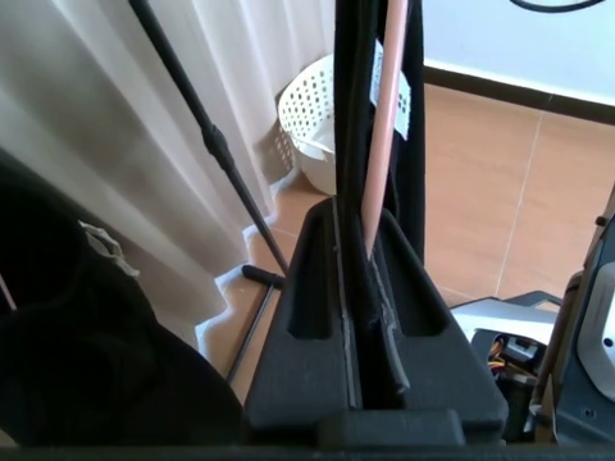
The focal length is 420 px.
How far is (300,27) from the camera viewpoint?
1.28 metres

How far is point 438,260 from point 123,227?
97.4 cm

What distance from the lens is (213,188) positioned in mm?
1196

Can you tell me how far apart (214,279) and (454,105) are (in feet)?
3.74

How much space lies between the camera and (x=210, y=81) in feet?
3.17

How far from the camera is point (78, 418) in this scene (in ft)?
1.12

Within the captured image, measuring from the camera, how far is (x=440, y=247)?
1.42 m

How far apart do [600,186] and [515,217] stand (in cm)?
31.1

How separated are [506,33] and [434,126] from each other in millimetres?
388

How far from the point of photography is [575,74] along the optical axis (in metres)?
1.40

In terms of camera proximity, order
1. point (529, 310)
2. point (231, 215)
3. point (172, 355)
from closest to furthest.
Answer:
point (172, 355), point (529, 310), point (231, 215)

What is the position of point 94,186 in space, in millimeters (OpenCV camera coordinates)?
(-403, -84, 802)

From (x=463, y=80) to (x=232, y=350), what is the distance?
1316 mm

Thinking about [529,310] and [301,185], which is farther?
[301,185]

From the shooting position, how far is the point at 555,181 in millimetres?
1452

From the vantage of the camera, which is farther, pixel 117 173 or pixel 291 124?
pixel 291 124

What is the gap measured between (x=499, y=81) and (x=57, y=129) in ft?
4.83

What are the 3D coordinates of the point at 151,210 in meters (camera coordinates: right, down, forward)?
(-0.357, -0.046, 0.973)

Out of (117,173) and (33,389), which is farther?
(117,173)

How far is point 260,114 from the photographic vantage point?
1.25 metres

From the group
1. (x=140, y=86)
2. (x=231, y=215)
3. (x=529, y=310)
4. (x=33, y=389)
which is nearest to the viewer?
(x=33, y=389)

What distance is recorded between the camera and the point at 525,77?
1495 millimetres

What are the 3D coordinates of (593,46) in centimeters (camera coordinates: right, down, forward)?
(90.4, -58.1, 129.2)
